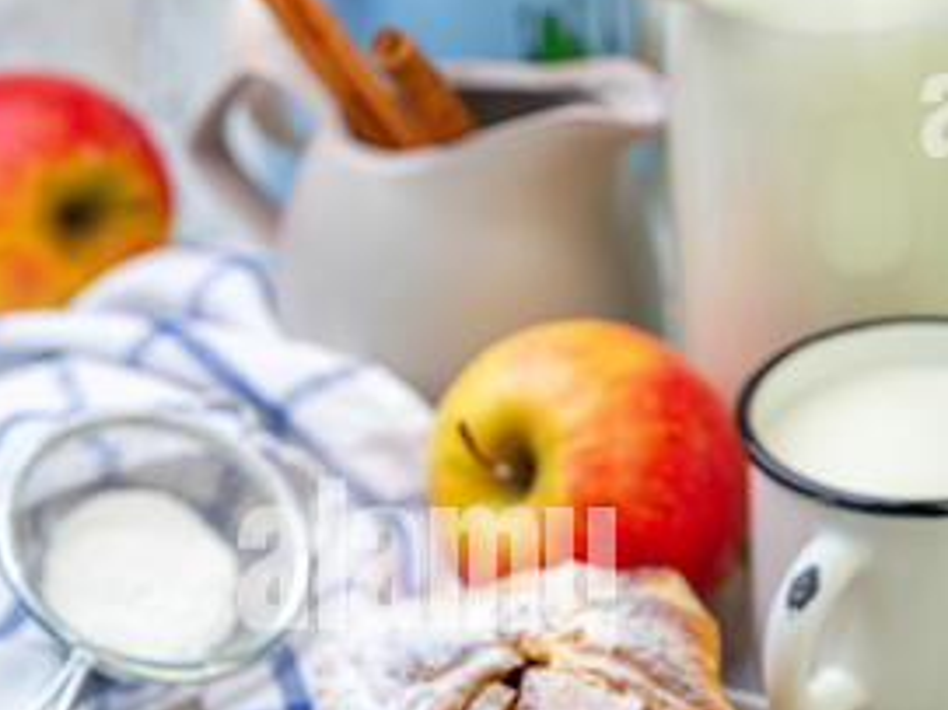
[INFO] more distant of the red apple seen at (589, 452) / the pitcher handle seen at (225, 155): the pitcher handle
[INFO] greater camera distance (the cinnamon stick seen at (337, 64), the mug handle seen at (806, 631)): the cinnamon stick
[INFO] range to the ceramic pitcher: 87 centimeters
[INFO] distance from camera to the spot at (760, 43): 80 centimeters
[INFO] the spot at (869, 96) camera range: 79 centimeters
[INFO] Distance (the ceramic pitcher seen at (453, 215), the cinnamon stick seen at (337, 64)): 5 centimeters
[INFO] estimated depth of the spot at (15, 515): 82 centimeters
